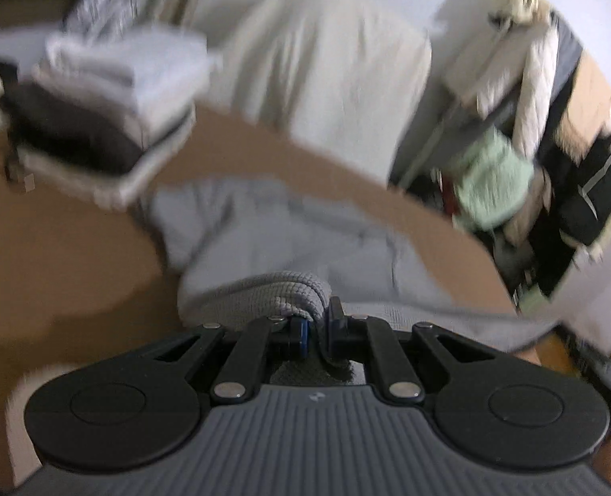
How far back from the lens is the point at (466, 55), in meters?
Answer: I'd say 0.989 meters.
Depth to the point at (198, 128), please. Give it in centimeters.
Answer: The depth is 69.2 centimeters.
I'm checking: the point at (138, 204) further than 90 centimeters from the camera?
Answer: no
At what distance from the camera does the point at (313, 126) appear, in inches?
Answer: The point at (313, 126) sits about 39.2 inches away.
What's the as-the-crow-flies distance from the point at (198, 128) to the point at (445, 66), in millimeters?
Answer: Roughly 1182 millimeters in a straight line.
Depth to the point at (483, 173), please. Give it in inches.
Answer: 46.6 inches or so.
